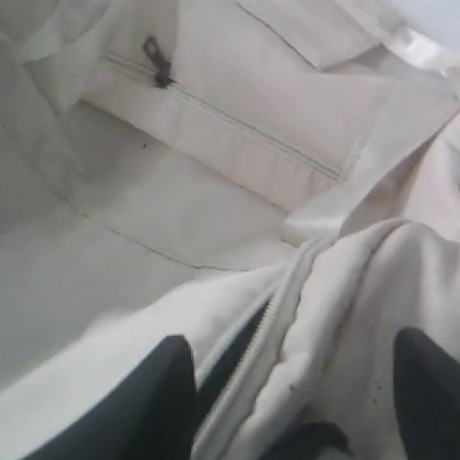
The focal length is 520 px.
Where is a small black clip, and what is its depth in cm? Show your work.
Pixel: (152, 48)
Edges: (149, 36), (167, 85)
Apparent span = √((167 − 149)² + (85 − 36)²) = 52 px
True span ≈ 3.6 cm
Distance from the camera = focal length × true span / apparent span = 520 × 3.6 / 52 = 36.0 cm
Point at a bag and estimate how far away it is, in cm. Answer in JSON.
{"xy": [301, 203], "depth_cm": 31.0}
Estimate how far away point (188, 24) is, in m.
0.335
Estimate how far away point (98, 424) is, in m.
0.082
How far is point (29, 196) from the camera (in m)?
0.333
